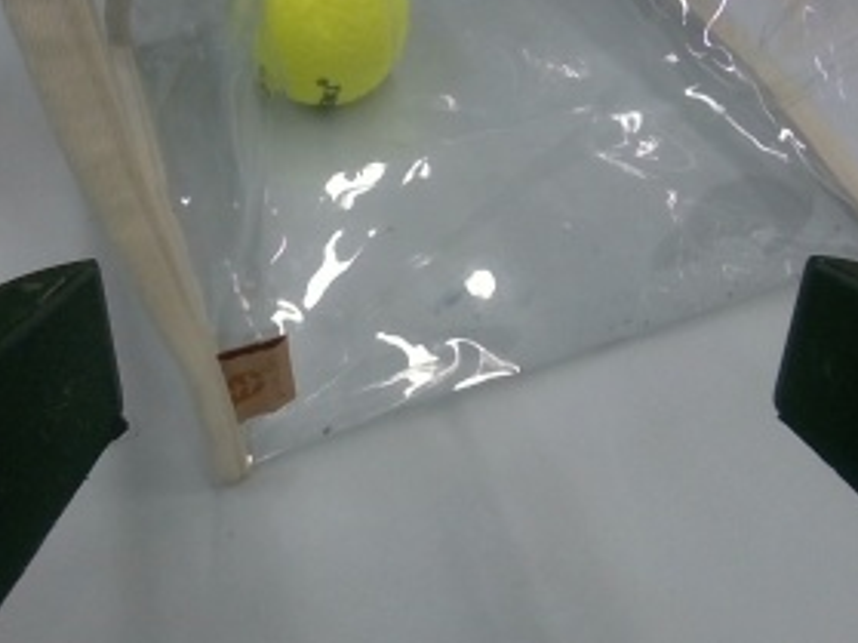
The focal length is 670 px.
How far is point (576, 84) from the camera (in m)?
0.283
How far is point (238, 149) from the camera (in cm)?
26.8
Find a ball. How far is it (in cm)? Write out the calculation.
Location: (333, 26)
Endpoints: (262, 16), (407, 16)
Size in pixels = 407 - 262 = 145 px
Actual size ≈ 5.3 cm
Depth = focal length · actual size / size in pixels = 670 · 5.3 / 145 = 24.5 cm
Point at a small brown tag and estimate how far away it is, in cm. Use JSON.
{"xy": [256, 364], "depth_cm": 16.4}
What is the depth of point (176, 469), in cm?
20.1
